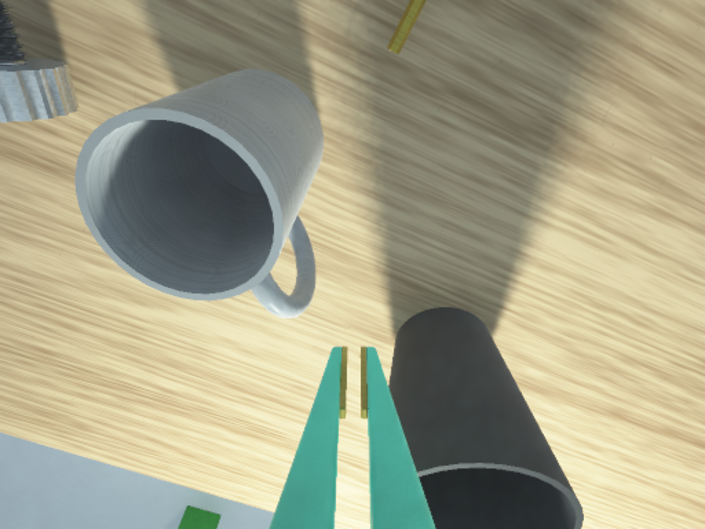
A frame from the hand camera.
> Depth-wise, which is further back, pixel (669, 441) or the cup at (474, 429)?
A) pixel (669, 441)
B) the cup at (474, 429)
A) pixel (669, 441)
> Give the depth of the mug at (205, 192) relative to the camera.
A) 113 mm
B) 197 mm
C) 65 mm
D) 342 mm
B) 197 mm
> Would pixel (139, 181) be more than 300 mm from the camera in this shot?
A) Yes
B) No
B) No
> distance from camera to pixel (196, 306)?
A) 167 mm
B) 103 mm
C) 271 mm
C) 271 mm
> Is pixel (276, 336) at less than 160 mm from the camera?
A) Yes
B) No
B) No
> Need depth of pixel (387, 340) from the camera.
A) 275 mm
B) 66 mm
C) 134 mm
A) 275 mm
